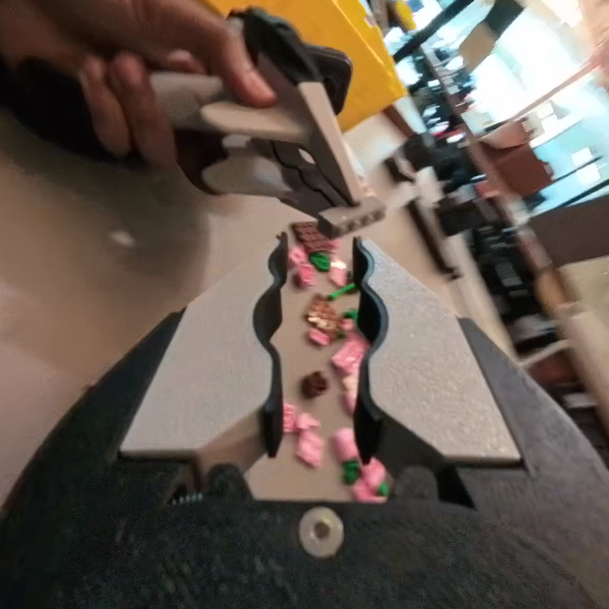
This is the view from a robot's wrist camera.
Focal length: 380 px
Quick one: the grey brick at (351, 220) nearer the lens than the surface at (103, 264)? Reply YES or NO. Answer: YES
